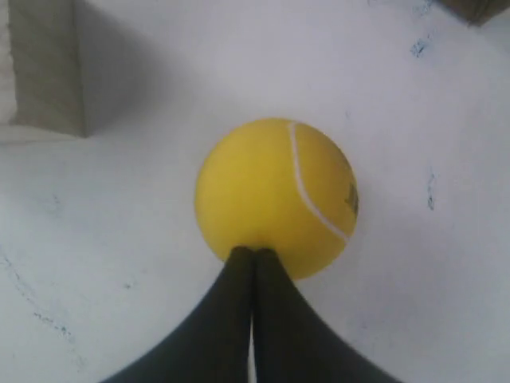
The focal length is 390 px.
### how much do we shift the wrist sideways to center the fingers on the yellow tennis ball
0.8 cm right, approximately.

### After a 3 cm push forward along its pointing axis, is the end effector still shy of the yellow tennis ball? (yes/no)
No.

